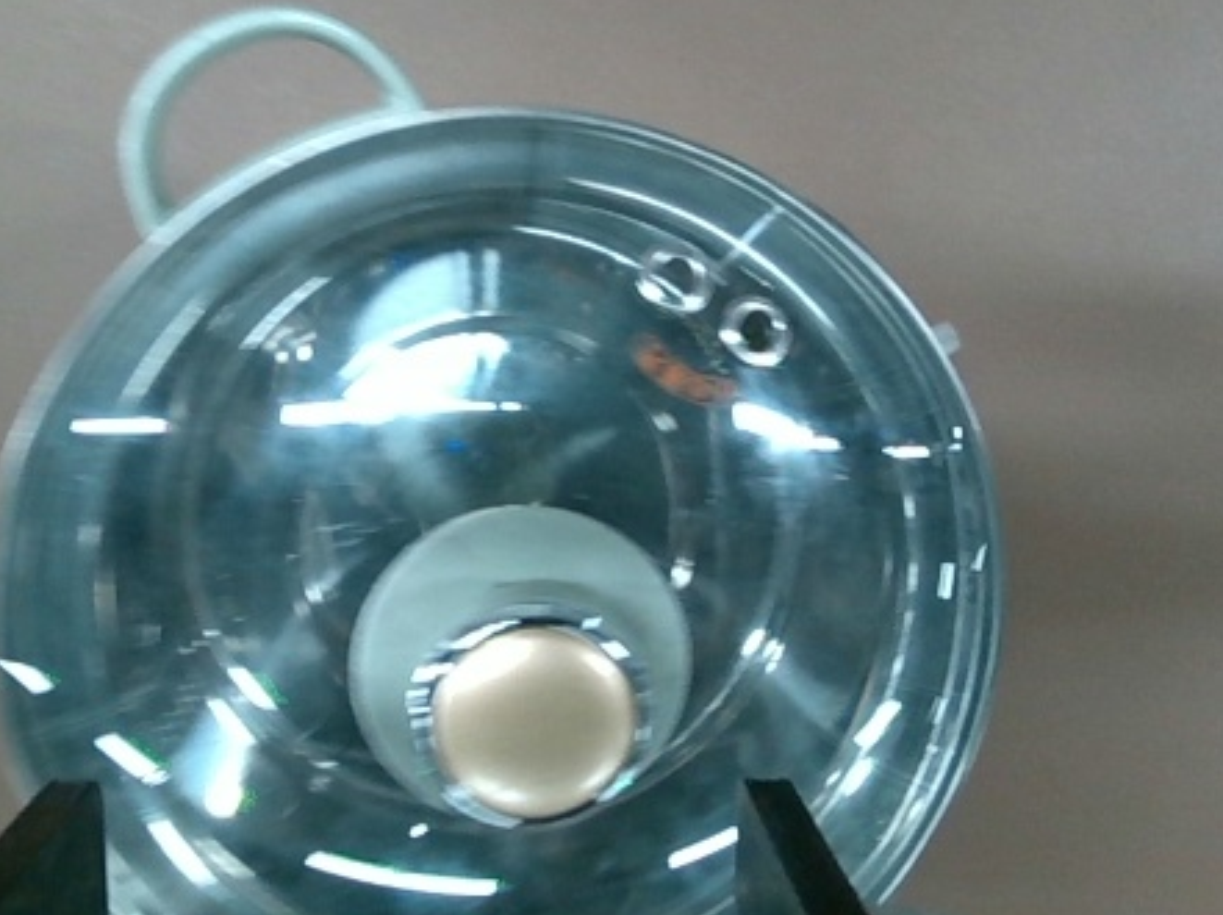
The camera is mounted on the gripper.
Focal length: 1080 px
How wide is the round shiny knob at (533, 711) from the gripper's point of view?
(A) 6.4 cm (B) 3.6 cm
B
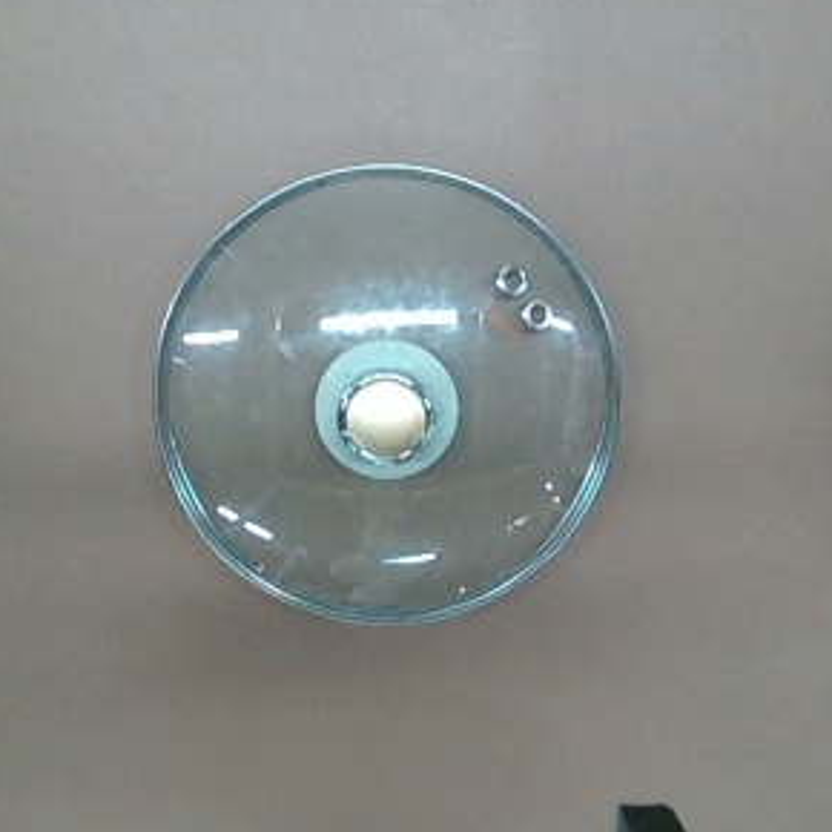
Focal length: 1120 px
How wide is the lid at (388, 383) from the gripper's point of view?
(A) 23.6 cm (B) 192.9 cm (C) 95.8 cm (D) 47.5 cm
A
